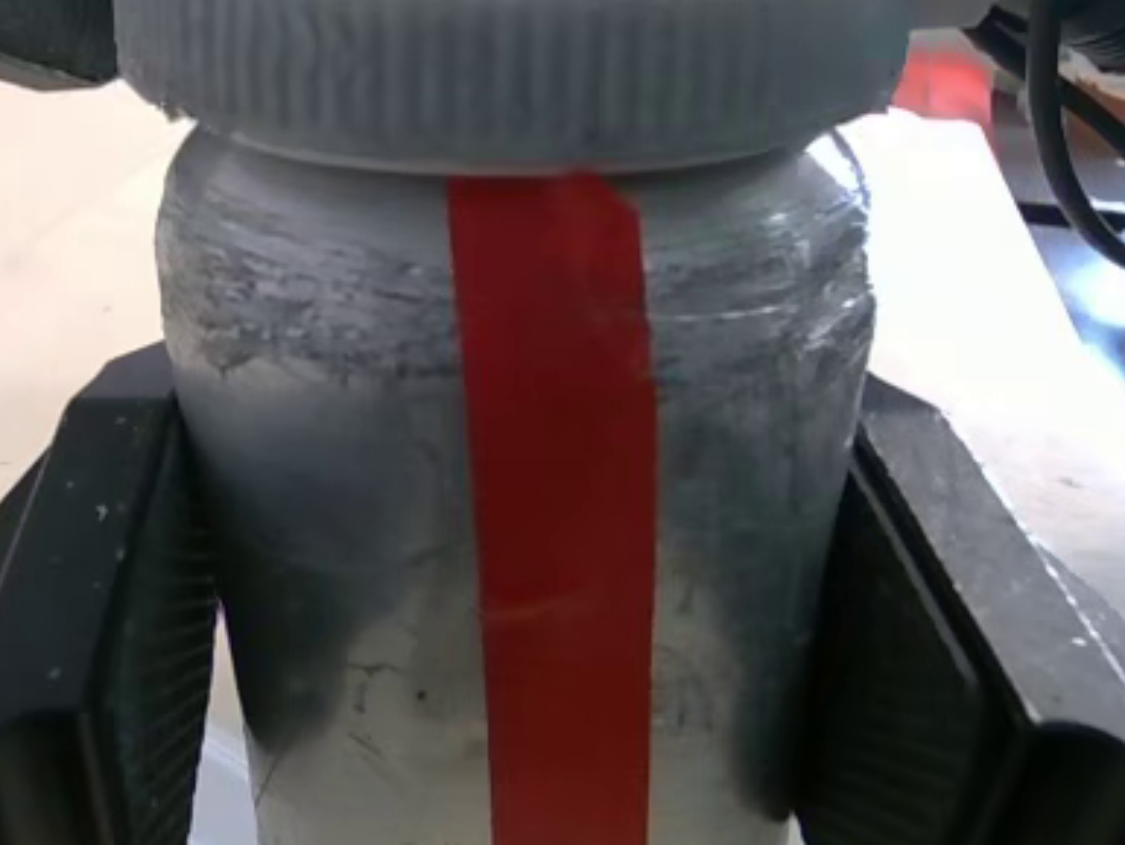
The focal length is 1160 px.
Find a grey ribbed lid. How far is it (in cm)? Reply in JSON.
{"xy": [448, 27], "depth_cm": 5.6}
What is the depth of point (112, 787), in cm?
6.1
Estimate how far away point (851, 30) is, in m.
0.060
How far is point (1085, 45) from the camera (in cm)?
24.5
